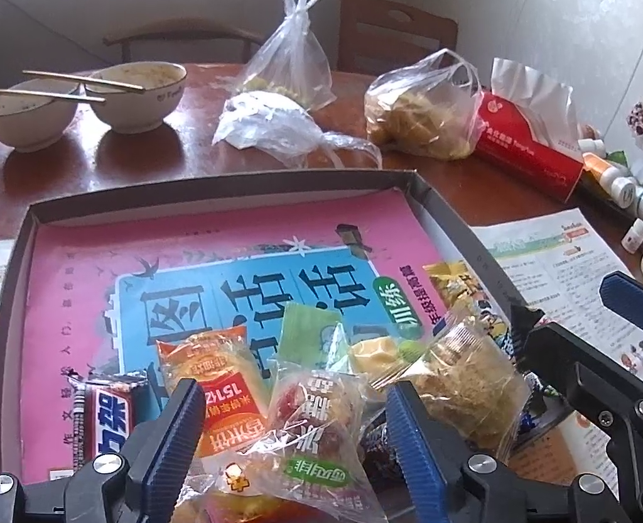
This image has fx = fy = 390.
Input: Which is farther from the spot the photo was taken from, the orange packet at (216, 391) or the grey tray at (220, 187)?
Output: The grey tray
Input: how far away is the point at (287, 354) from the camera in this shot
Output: 7.8 inches
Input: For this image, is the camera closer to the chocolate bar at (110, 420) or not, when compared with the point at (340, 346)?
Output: Yes
